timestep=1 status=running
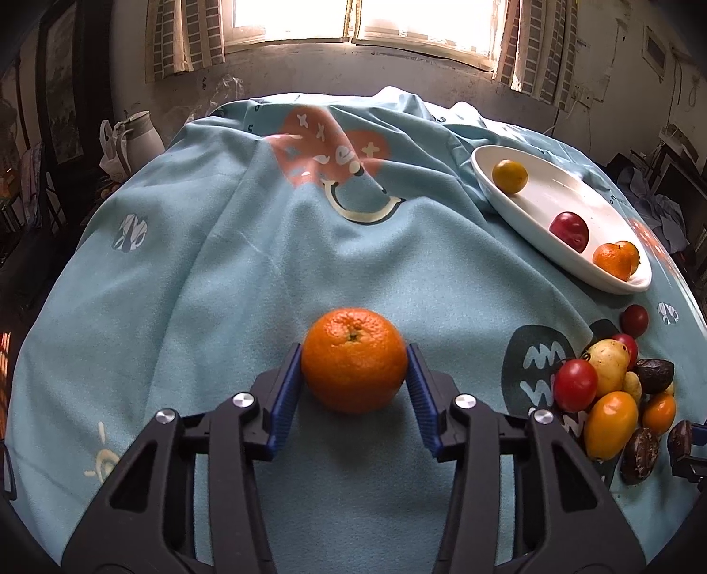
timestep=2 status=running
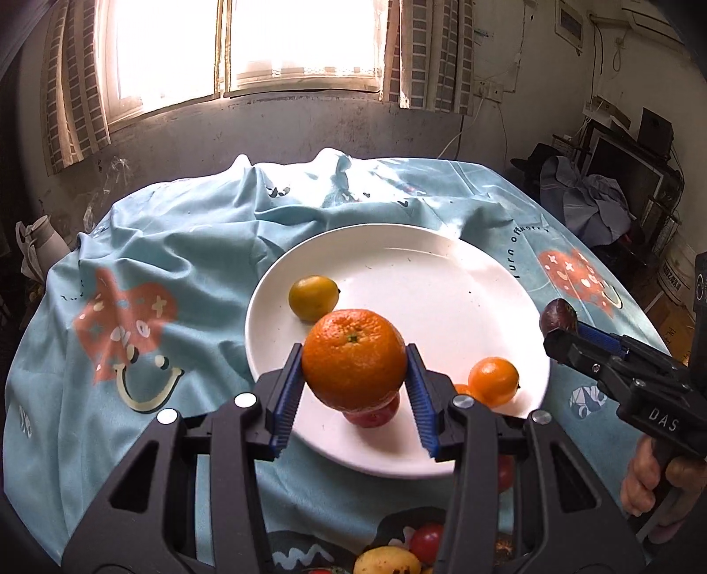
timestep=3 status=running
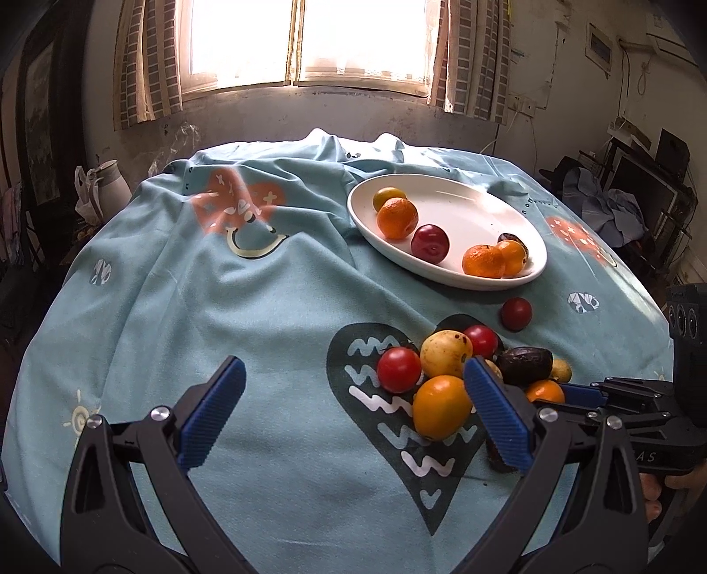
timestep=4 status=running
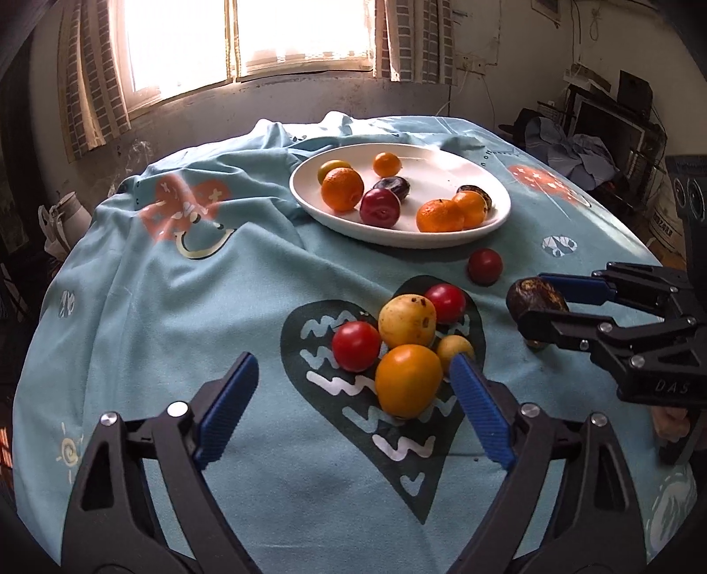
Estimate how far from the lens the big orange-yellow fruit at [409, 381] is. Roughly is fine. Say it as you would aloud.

thirteen centimetres

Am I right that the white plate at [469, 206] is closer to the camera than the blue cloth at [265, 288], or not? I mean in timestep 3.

no

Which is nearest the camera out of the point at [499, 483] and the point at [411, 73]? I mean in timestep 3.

the point at [499, 483]

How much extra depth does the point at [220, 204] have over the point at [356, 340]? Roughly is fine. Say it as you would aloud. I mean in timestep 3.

ten centimetres

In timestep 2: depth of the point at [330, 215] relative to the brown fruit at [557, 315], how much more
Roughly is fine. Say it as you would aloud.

seventeen centimetres

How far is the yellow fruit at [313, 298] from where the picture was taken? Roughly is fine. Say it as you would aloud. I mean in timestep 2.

twenty-one centimetres

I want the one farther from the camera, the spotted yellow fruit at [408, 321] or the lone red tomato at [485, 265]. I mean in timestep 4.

the lone red tomato

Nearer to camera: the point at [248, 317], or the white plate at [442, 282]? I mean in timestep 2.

the point at [248, 317]

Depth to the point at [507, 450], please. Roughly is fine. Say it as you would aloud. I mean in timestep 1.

six centimetres

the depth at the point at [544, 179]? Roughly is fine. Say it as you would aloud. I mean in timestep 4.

thirty-six centimetres

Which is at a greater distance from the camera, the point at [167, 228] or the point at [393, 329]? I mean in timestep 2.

the point at [167, 228]

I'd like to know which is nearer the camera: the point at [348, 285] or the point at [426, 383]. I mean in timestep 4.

the point at [426, 383]

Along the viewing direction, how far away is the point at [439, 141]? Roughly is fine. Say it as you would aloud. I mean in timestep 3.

one hundred four centimetres

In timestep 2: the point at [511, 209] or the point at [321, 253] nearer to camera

the point at [321, 253]

